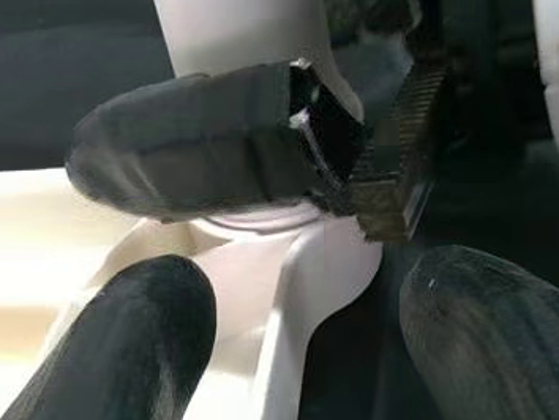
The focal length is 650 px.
Prompt: Can you tell how far the spot at pixel (x=512, y=352) is from the camera? Answer in cm.
Response: 6.8 centimetres.

Prompt: Guess how far the spot at pixel (x=313, y=135) is from the lens. Answer in cm.
Response: 11.1 centimetres.

Prompt: How far away does the spot at pixel (x=57, y=411) sit from the point where this was shot? Answer in cm.
Response: 6.0 centimetres.

